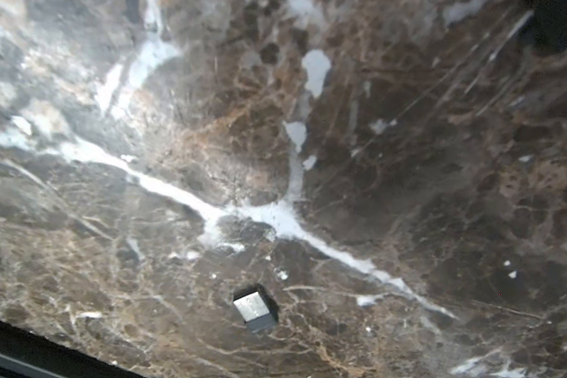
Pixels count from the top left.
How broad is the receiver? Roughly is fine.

16 mm

